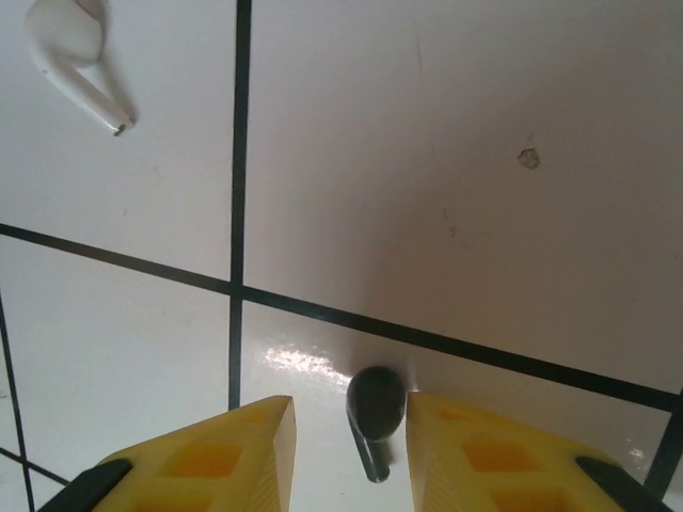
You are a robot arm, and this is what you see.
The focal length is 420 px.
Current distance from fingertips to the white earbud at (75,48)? Around 10.9 centimeters.
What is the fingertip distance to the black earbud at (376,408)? Around 0.6 centimeters.
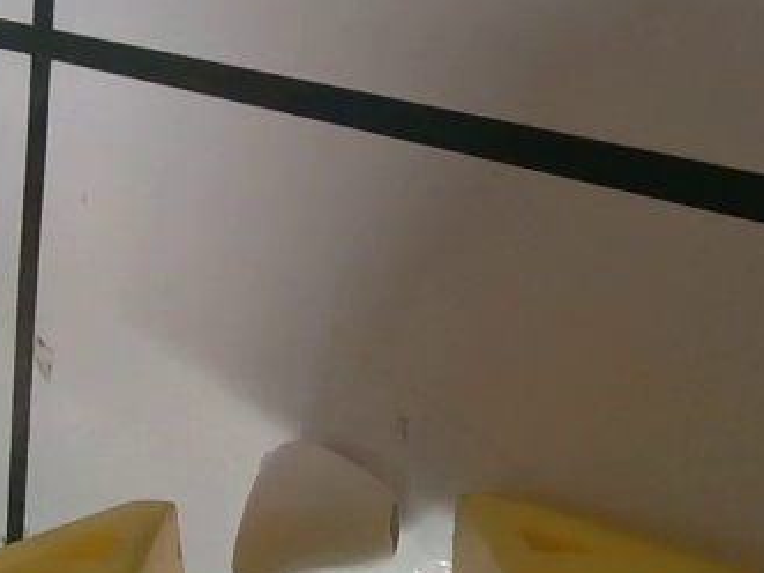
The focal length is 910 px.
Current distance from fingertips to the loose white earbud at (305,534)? Around 0.5 centimeters.
